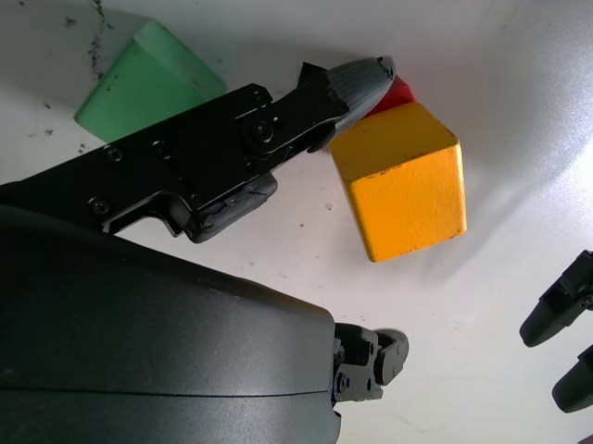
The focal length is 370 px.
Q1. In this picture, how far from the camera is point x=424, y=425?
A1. It's about 20.1 inches away.

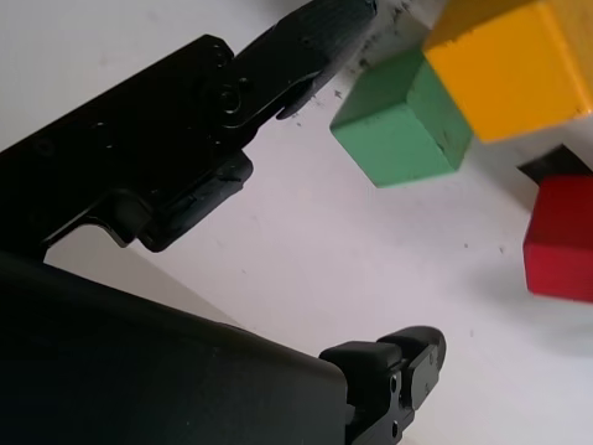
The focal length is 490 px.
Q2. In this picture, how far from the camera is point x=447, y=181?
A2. It's about 11.8 inches away.

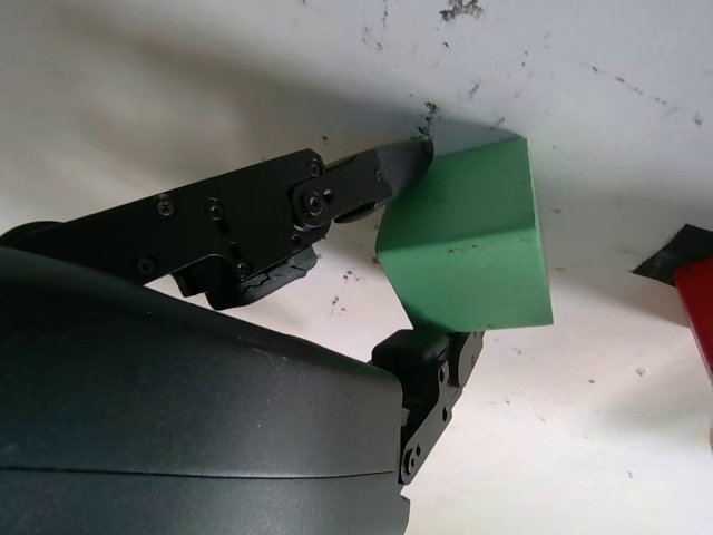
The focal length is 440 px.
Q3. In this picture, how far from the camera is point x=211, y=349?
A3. It's about 2.4 inches away.

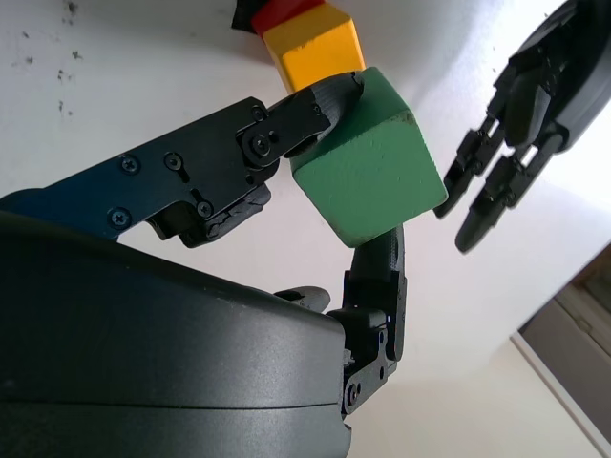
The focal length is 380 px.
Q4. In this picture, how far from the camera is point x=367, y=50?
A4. It's about 12.1 inches away.

